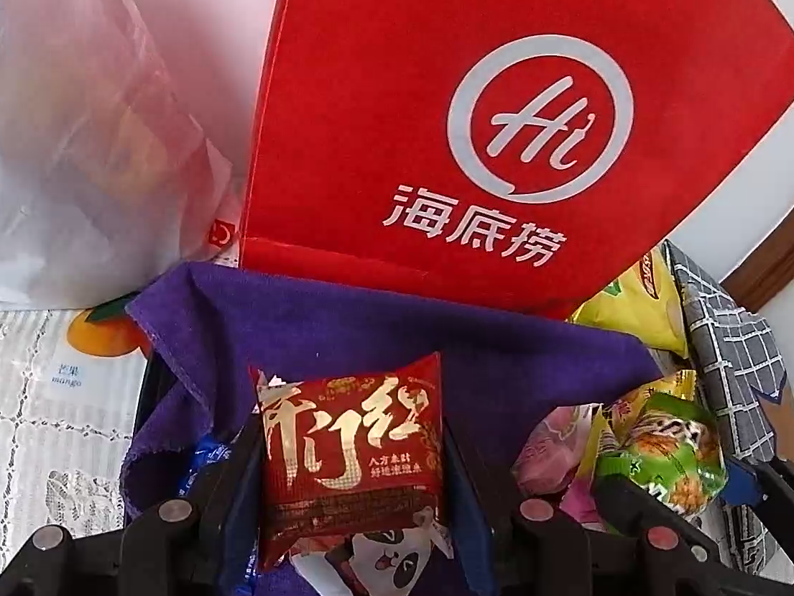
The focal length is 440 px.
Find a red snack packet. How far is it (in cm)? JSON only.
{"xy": [351, 445], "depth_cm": 9.7}
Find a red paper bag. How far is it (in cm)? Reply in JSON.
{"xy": [519, 62], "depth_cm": 13.5}
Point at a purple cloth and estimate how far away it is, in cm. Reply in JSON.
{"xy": [215, 322], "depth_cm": 21.9}
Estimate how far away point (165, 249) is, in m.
0.214
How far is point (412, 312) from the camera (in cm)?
24.3
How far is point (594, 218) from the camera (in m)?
0.197
